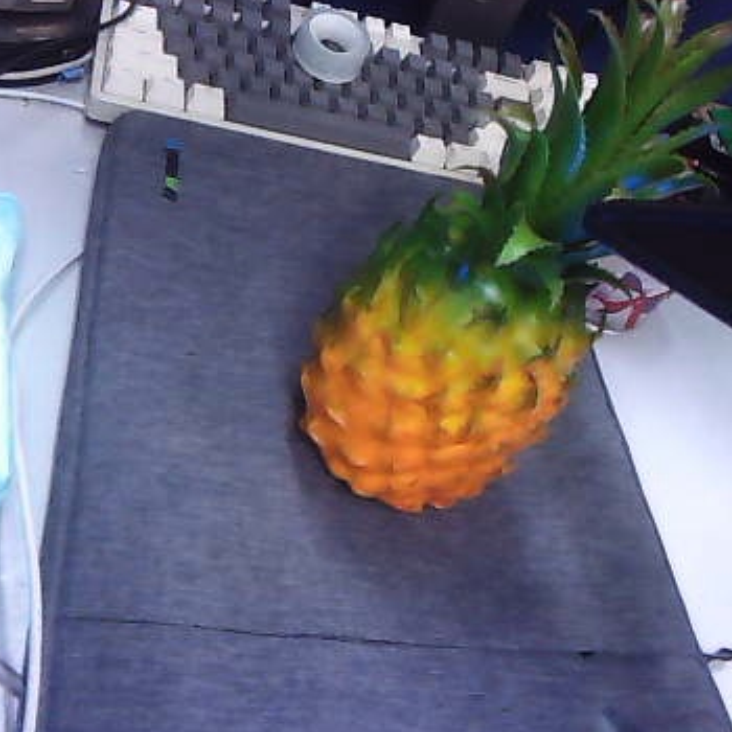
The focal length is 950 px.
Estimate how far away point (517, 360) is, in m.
0.344
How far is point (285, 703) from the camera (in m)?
0.329
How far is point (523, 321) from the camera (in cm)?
33.9
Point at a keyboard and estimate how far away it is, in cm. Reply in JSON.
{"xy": [201, 47], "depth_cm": 58.0}
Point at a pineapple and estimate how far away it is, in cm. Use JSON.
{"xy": [452, 344], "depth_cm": 34.3}
